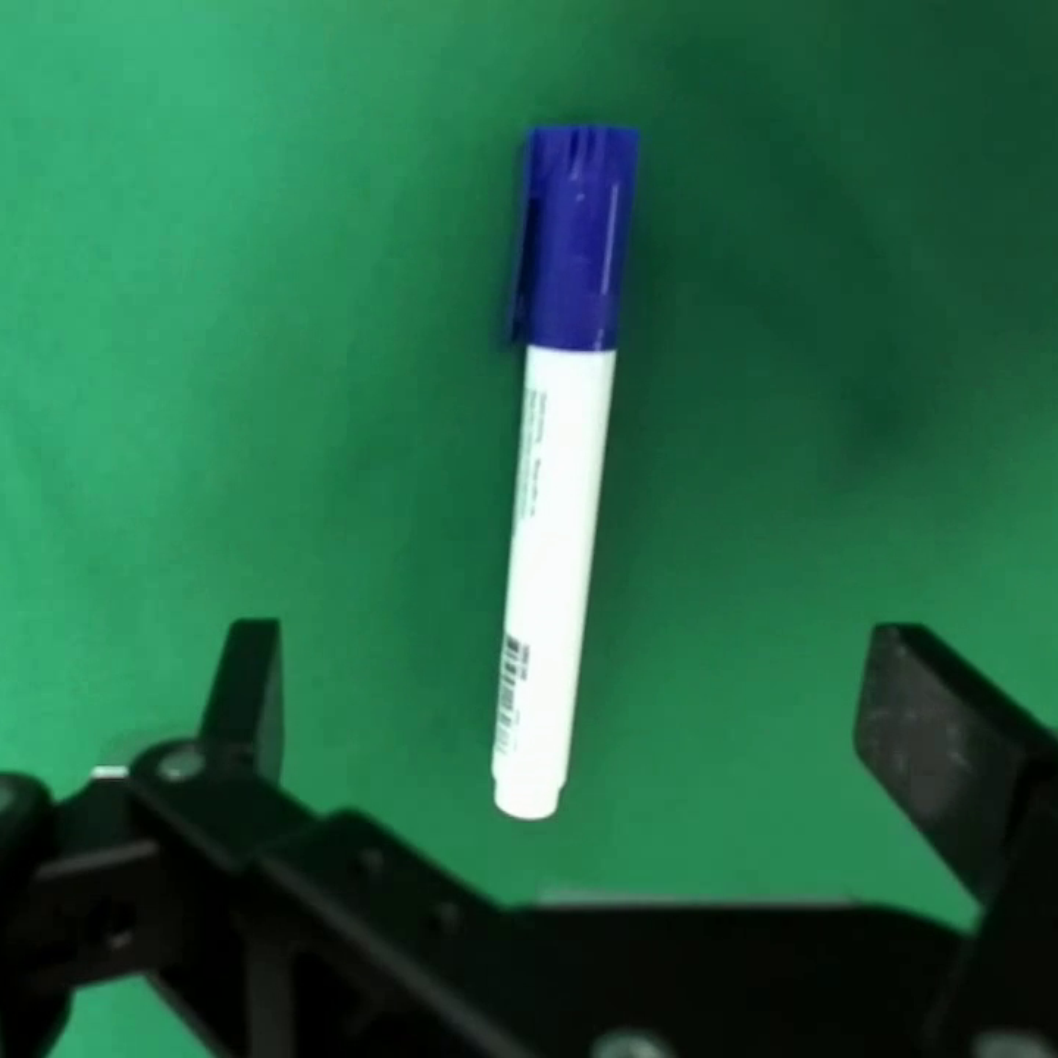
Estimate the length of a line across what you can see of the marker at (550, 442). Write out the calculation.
True span: about 13.3 cm
Edges: (511, 816), (584, 126)
Span in pixels = sqrt((584 - 511)^2 + (816 - 126)^2) = 694 px
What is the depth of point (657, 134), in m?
0.190
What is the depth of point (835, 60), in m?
0.187
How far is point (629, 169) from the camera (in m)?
0.181
